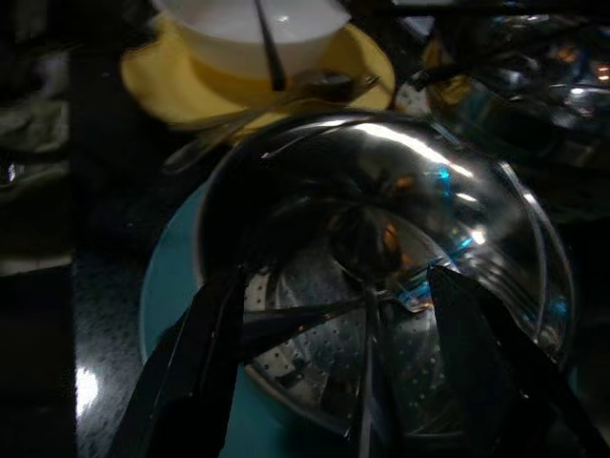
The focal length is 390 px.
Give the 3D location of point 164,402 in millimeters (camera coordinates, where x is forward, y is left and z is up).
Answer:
(61, 23, -30)

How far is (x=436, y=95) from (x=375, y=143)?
118mm

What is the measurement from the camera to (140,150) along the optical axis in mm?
254

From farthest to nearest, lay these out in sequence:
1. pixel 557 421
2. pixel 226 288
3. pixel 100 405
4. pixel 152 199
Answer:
pixel 152 199, pixel 100 405, pixel 226 288, pixel 557 421

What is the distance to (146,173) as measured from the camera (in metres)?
0.243

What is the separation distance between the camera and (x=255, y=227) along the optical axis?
182 mm

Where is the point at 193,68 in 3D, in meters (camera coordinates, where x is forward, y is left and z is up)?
(0.295, 0.088, 0.116)

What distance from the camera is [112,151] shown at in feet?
0.826

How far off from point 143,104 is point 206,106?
4.3 cm

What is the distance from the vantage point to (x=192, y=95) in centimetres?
28.0

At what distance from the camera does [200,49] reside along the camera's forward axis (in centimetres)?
26.6

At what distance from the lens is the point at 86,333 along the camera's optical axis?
0.180 meters

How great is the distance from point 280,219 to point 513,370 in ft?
0.450

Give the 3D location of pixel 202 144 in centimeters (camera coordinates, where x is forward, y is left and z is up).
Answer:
(24.6, 6.8, 4.7)

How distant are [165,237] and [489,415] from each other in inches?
6.52

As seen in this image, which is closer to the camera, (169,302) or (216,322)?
(216,322)

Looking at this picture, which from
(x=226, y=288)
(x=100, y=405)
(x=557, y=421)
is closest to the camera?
(x=557, y=421)

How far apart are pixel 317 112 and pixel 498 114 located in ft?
0.395

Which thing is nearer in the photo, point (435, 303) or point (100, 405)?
point (435, 303)

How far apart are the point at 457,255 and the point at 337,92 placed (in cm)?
16.6

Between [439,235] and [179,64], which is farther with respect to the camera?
[179,64]

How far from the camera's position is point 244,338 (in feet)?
0.413

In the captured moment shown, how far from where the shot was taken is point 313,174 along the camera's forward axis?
186 millimetres
